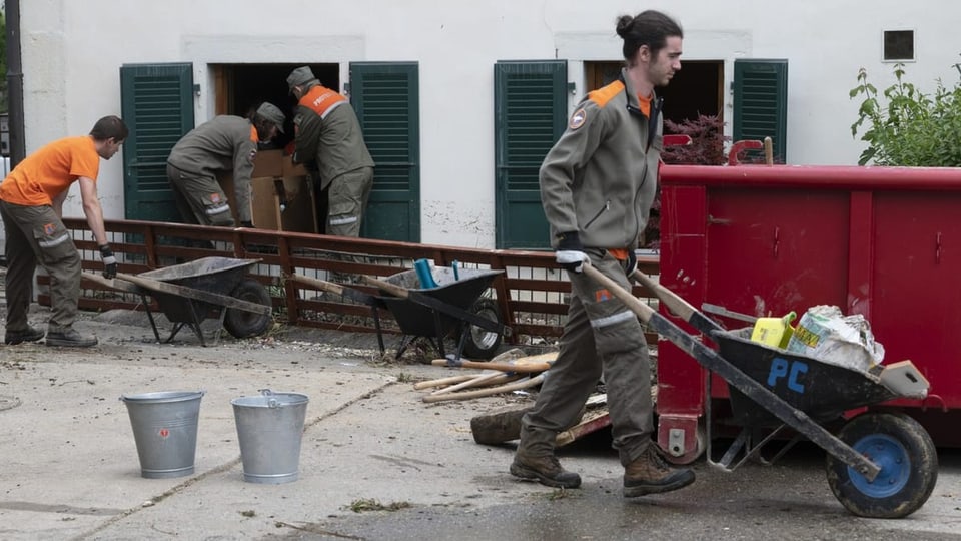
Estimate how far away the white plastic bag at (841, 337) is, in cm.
550.0
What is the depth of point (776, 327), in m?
5.66
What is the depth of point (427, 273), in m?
9.70
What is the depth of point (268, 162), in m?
13.44
